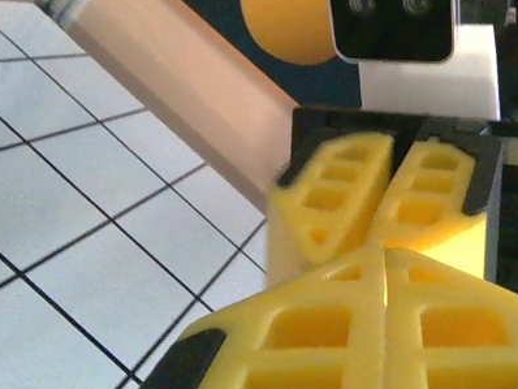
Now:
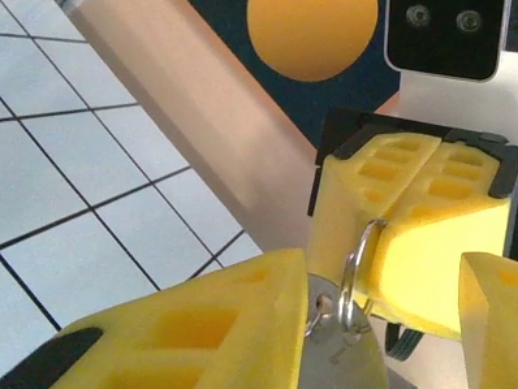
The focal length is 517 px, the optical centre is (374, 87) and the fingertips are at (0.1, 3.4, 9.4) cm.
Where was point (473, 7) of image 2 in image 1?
out of view
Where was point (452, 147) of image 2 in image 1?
[425, 147]
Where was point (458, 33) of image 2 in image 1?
[407, 15]
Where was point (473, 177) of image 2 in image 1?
[445, 188]
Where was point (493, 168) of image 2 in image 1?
[469, 170]
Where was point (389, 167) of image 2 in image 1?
[337, 190]
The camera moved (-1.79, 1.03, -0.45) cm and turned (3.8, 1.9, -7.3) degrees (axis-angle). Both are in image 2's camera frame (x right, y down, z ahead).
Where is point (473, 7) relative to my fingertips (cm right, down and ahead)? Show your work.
Match in image 1: out of view, so can't triangulate
Depth by eye: about 17.8 cm
Right of the camera = (x - centre x) * depth / focal length = (473 - 374) * 17.8 / 517 = 3.4 cm
Down from the camera = (y - centre y) * depth / focal length = (7 - 87) * 17.8 / 517 = -2.8 cm
From the fingertips = (right, down, depth) - fingertips = (3.4, -2.8, 17.8) - (0.1, 3.4, 9.4) = (3.3, -6.2, 8.4) cm
Between the fingers? no
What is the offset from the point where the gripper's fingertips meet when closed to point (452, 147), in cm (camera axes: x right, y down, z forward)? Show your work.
Match in image 1: (425, 147)
Lens distortion: small
With the camera's turn undone = (425, 147) rotated by (-3.8, -1.9, 7.3) degrees = (398, 187)
Disparity in x = 398 - 452 = -54 px
Pixels from centre = 398 - 374 = 24 px
Depth = (focal length * move right - pixels from centre * move ahead) / disparity = (517 * (-1.79) - 24 * (-0.45)) / (-54) = (-925.43 - (-10.8)) / (-54) = -914.63 / (-54) = 16.9 cm
Right of the camera = (x - centre x) * depth / focal length = (452 - 374) * 16.9 / 517 = 2.5 cm
Down from the camera = (y - centre y) * depth / focal length = (147 - 87) * 16.9 / 517 = 2.0 cm
From the fingertips = (right, down, depth) - fingertips = (2.5, 2.0, 16.9) - (0.1, 3.4, 9.4) = (2.4, -1.4, 7.5) cm
Between the fingers? no
